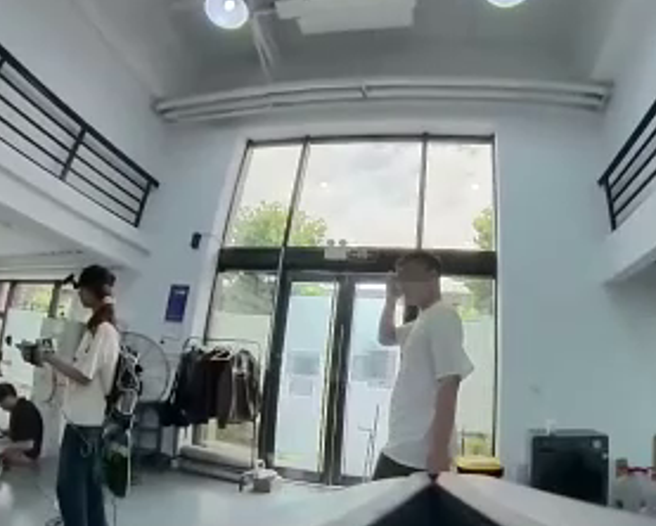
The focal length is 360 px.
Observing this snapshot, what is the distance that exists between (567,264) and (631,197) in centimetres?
98.0

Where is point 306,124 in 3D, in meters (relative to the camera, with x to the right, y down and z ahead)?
(-0.334, -1.890, 4.865)

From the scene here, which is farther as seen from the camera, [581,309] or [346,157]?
[346,157]

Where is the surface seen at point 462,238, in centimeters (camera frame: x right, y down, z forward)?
(155.1, -31.1, 394.0)

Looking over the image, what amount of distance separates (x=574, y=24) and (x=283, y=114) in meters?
4.070

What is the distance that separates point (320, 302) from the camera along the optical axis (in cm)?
420.6

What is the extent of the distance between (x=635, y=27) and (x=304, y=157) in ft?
14.258

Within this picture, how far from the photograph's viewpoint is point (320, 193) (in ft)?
15.520

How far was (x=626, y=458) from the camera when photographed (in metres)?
2.402

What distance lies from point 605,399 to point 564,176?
260.6cm

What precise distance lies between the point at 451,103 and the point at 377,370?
11.436 ft

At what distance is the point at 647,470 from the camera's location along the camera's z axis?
6.441 ft

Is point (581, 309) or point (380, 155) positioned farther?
point (380, 155)

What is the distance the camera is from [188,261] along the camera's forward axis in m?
4.623

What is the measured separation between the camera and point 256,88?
4657 millimetres

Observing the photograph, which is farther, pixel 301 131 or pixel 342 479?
pixel 301 131

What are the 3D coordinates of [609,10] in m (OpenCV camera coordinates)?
(2.806, -2.879, 2.662)

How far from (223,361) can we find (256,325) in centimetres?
73.4

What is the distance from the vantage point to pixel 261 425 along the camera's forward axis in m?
3.928

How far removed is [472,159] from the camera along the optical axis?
167.93 inches

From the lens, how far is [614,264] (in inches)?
108.48
